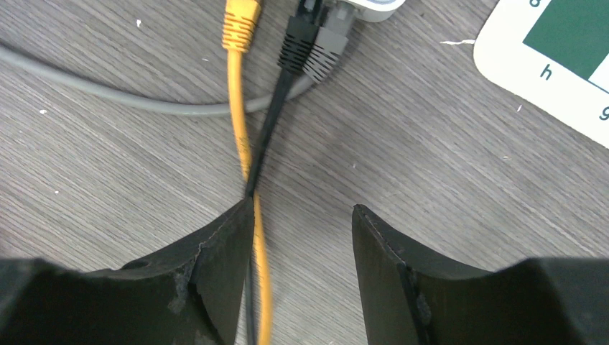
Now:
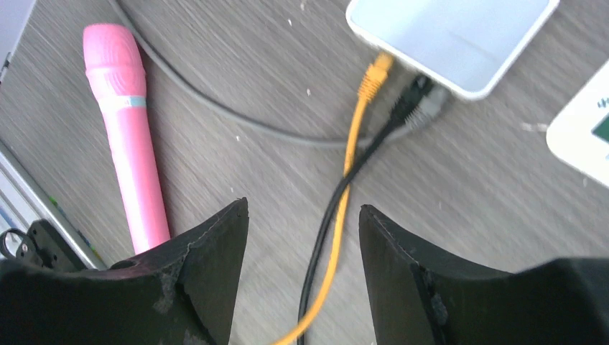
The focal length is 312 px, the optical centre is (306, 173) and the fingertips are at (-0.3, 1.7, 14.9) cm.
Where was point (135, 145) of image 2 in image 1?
out of view
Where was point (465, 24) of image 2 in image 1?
out of view
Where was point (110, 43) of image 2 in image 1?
out of view
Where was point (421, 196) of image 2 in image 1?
[331, 160]
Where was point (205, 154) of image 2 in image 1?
out of view
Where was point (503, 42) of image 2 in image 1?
out of view
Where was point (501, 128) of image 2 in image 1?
[419, 50]
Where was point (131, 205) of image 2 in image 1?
out of view
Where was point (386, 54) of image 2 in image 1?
out of view
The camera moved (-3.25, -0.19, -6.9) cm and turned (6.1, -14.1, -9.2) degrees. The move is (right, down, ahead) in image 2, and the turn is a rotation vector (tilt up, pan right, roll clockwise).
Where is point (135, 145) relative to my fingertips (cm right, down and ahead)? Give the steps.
Match in image 1: out of view, so can't triangulate
Depth ≈ 26.1 cm
Right of the camera ≈ -14.5 cm
Down from the camera ≈ -2.4 cm
From the fingertips = (right, down, depth) − fingertips = (-14.5, -2.4, 26.1) − (-0.3, 1.7, 14.9) = (-14.2, -4.1, 11.2) cm
Between the fingers? no
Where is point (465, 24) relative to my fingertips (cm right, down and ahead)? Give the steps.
Match in image 1: out of view, so can't triangulate
Depth ≈ 18.3 cm
Right of the camera = (x − centre x) × depth ÷ focal length = (465 − 306) × 18.3 ÷ 312 = 9.3 cm
Down from the camera = (y − centre y) × depth ÷ focal length = (24 − 173) × 18.3 ÷ 312 = -8.7 cm
From the fingertips = (right, down, depth) − fingertips = (9.3, -8.7, 18.3) − (-0.3, 1.7, 14.9) = (9.6, -10.4, 3.4) cm
Between the fingers? no
